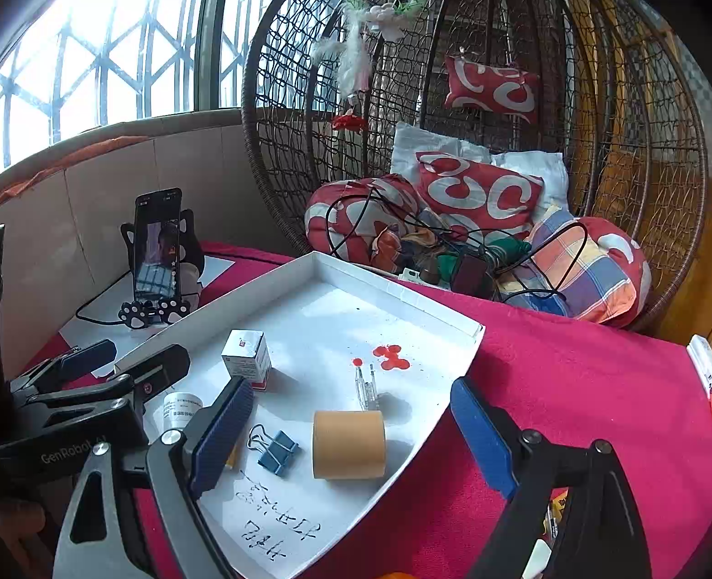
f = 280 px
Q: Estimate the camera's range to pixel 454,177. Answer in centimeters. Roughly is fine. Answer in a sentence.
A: Pixel 454,177 lies at roughly 70 centimeters from the camera.
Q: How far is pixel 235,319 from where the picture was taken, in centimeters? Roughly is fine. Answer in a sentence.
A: Relative to the camera, pixel 235,319 sits at a depth of 32 centimeters.
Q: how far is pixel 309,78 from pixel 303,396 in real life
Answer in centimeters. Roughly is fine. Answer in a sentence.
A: In the real scene, pixel 303,396 and pixel 309,78 are separated by 68 centimeters, point to point.
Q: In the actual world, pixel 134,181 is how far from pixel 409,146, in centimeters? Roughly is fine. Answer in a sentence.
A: The segment joining pixel 134,181 and pixel 409,146 has a length of 73 centimeters.
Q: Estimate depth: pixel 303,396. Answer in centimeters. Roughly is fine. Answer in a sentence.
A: Seen from the camera, pixel 303,396 lies at a depth of 24 centimeters.
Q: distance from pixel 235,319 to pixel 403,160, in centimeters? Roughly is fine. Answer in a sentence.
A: A straight line from pixel 235,319 to pixel 403,160 would be 67 centimeters long.
